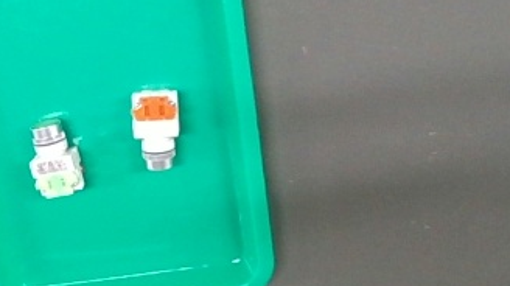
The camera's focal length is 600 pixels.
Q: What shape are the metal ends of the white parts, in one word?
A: Cylindrical
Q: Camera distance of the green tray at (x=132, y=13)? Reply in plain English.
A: The green tray at (x=132, y=13) sits about 48.9 centimetres away.
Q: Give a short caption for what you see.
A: Two white fittings in a green tray
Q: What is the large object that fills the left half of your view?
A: It is a green tray.
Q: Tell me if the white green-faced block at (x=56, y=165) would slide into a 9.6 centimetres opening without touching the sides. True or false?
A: True
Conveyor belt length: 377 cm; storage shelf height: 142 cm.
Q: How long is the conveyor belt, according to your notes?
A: The conveyor belt is 377 cm long.
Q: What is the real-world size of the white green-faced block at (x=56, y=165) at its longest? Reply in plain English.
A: Somewhere around 6.4 centimetres.
